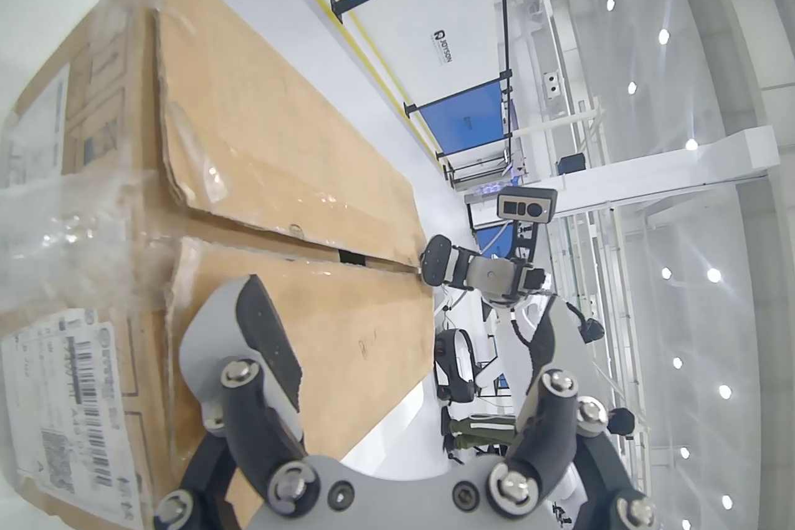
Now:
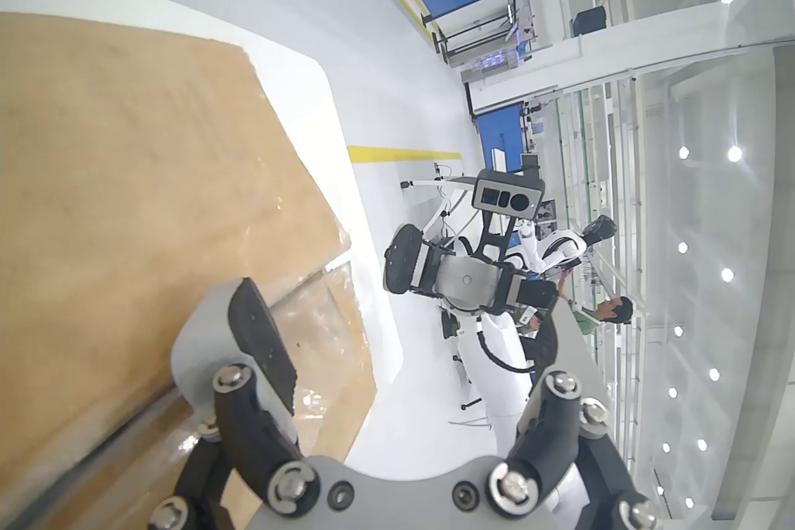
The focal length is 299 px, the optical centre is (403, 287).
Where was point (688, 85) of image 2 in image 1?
[663, 215]
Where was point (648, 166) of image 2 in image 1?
[633, 283]
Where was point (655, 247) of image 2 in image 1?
[648, 359]
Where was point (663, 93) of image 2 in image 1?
[641, 222]
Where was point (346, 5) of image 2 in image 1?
[383, 142]
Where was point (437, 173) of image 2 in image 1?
hidden
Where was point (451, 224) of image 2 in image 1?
[452, 318]
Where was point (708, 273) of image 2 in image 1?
[705, 389]
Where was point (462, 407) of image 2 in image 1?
hidden
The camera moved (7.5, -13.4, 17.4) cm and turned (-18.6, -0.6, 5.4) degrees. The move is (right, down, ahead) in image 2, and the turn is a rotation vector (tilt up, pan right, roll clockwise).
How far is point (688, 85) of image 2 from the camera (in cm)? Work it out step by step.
In image 1: (663, 215)
Lens distortion: too large to triangulate
Estimated depth ≈ 433.0 cm
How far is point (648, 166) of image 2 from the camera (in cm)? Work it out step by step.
In image 1: (633, 283)
Lens distortion: too large to triangulate
Estimated depth ≈ 521.9 cm
